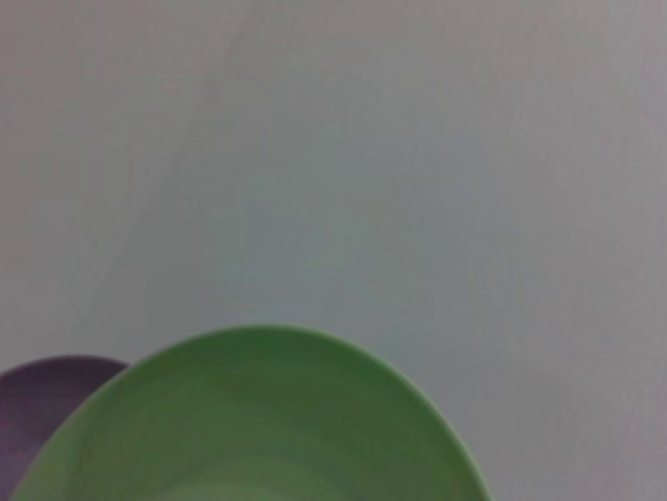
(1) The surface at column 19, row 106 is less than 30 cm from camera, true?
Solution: no
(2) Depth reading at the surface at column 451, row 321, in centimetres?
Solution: 56.8
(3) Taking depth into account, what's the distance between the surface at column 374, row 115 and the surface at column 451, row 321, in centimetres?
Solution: 23.4
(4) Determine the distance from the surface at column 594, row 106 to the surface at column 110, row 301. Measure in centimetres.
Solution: 51.1
